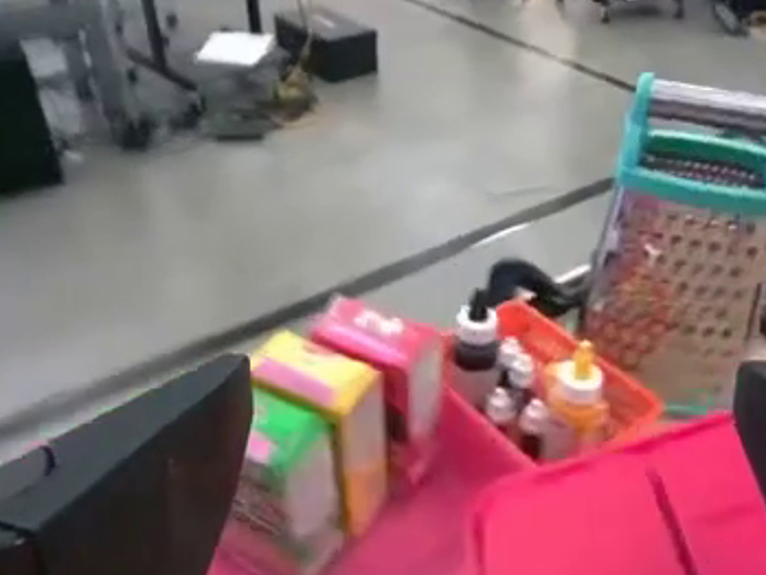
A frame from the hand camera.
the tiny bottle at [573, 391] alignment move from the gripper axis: Right 7.8 centimetres and down 17.3 centimetres.
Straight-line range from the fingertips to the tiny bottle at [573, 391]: 35.3 centimetres.
